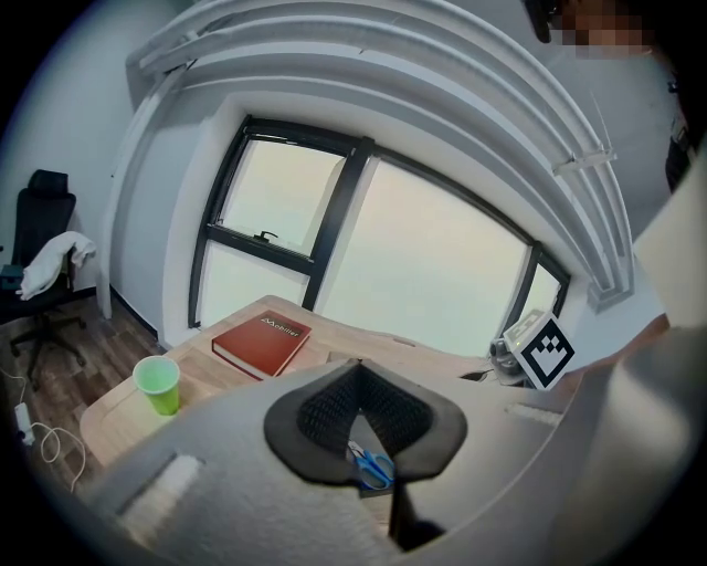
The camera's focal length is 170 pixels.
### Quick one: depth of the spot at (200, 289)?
Approx. 1018 mm.

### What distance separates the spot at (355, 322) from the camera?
Approx. 1129 mm.

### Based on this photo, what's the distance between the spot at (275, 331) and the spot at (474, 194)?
Approx. 1415 mm.

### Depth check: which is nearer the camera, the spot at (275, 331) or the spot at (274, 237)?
The spot at (275, 331).

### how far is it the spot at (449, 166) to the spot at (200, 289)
Approx. 1943 mm.

